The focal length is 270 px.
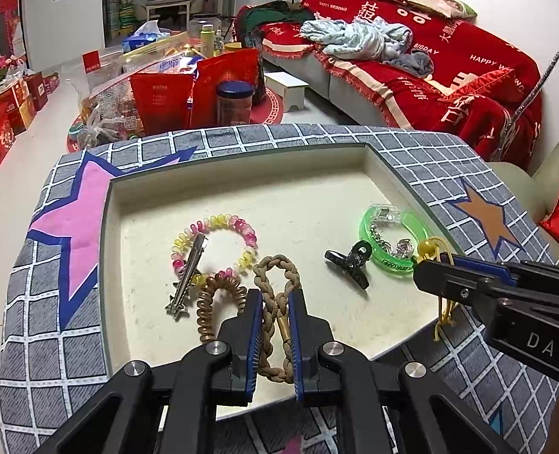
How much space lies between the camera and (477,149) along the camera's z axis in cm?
70.5

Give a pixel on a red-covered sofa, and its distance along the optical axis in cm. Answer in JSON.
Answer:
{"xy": [456, 58], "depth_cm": 106.6}

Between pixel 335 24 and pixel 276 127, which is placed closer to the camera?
pixel 276 127

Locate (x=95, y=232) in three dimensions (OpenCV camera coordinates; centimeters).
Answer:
(-17.3, 0.5, 20.7)

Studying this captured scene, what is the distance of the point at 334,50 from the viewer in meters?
1.206

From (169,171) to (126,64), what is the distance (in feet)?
2.607

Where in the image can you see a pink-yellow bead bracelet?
[226, 225]

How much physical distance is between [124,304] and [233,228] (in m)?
0.111

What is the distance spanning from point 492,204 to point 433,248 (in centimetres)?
30.8

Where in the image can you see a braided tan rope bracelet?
[275,279]

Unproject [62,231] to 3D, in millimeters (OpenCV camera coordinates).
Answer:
(-215, 4, 199)

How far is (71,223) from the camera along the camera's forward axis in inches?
8.17

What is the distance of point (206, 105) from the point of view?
0.574 metres

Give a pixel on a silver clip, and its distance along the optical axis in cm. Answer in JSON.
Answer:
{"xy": [187, 274], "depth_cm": 17.7}

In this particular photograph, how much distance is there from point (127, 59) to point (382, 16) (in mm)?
1783

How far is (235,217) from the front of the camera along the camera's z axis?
22.4 centimetres

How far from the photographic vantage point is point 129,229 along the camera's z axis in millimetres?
214

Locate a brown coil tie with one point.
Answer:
[213,300]

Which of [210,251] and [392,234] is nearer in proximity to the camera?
[210,251]

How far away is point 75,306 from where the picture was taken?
6.25 inches

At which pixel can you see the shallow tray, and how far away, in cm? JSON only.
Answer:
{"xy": [239, 163], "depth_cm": 25.2}

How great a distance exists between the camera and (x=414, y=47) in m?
1.263
